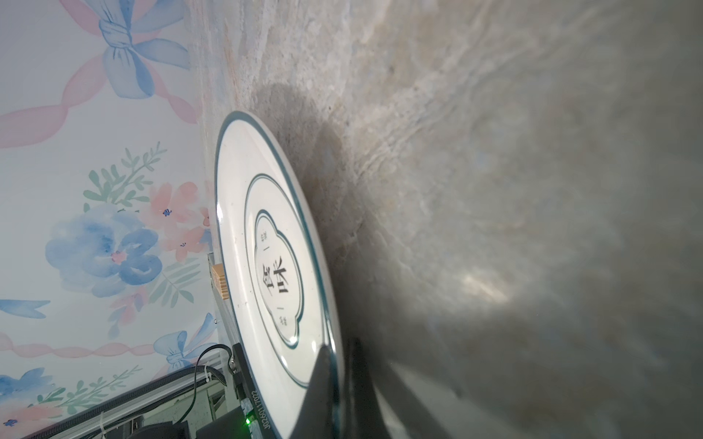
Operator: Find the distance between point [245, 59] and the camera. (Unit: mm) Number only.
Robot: 149
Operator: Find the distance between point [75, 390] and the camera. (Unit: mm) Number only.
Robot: 453
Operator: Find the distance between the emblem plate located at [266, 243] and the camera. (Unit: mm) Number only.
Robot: 151
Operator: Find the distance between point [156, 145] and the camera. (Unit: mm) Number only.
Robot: 385
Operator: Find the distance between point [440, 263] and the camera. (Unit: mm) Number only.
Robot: 61
